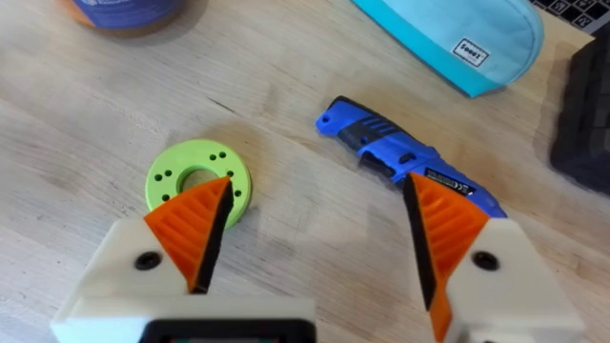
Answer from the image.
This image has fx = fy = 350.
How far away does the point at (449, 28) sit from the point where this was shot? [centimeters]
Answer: The point at (449, 28) sits about 33.5cm away.
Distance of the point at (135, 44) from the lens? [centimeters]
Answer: Maybe 33.9cm.
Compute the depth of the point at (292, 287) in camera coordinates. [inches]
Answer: Its depth is about 12.2in.
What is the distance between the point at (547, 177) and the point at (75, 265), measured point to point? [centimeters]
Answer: 46.5cm
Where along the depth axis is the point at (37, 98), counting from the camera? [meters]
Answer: About 0.311m.
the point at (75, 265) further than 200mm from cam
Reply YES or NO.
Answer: YES.
